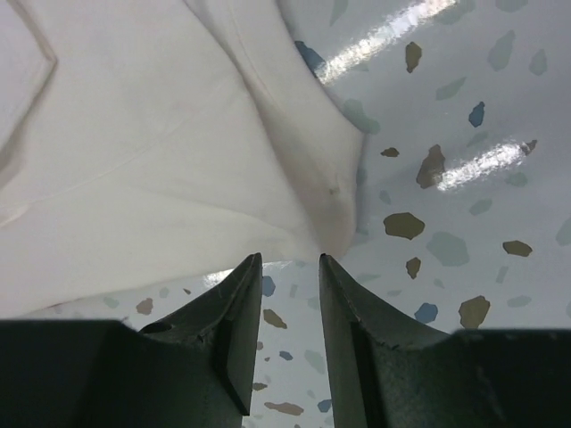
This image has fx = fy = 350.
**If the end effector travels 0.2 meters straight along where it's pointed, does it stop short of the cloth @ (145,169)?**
no

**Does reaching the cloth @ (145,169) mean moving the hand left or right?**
I'm going with left.

